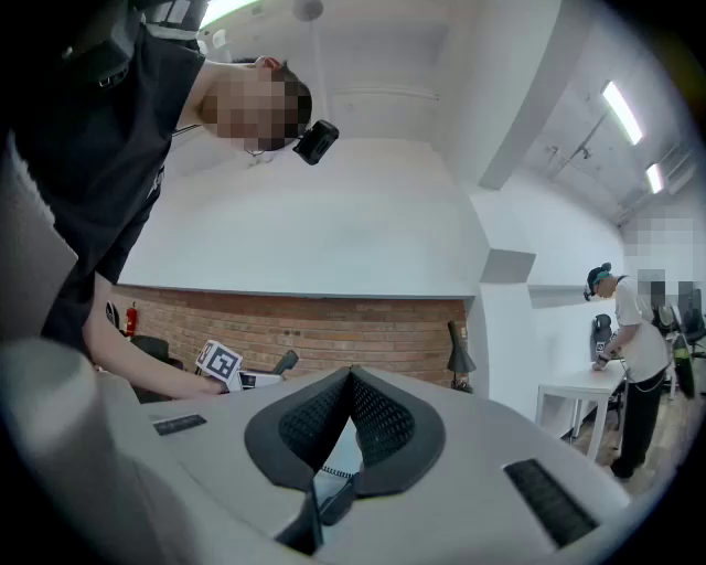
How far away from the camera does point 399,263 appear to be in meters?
0.936

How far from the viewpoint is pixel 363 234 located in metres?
1.004

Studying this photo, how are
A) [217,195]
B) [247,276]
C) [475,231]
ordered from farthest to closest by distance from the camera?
[217,195]
[247,276]
[475,231]

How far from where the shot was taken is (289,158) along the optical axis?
132.9 cm

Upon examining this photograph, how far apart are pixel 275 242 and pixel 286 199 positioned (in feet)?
1.261

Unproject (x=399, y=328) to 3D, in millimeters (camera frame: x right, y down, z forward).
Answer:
(270, 278, 951)

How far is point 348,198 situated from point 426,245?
62.8cm

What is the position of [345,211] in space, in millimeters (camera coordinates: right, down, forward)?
(-56, -470, 1071)

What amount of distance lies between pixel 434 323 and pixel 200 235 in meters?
1.879

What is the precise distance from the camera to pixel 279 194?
1154 mm

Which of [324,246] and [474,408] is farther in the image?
[324,246]

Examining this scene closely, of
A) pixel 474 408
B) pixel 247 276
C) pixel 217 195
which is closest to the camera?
pixel 474 408

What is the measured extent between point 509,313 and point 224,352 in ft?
4.126

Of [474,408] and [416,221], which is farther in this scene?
[416,221]

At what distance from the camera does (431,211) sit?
1058 millimetres

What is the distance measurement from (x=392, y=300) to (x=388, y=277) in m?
0.174

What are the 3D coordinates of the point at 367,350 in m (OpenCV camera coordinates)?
(0.079, 0.396, 0.916)

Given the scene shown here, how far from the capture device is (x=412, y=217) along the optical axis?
104.0 centimetres

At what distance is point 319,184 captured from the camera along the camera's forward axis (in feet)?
3.846

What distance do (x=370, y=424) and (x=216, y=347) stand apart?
351mm

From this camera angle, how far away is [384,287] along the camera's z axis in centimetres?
89.4

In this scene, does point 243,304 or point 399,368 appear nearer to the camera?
point 399,368

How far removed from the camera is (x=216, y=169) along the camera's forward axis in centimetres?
137.7
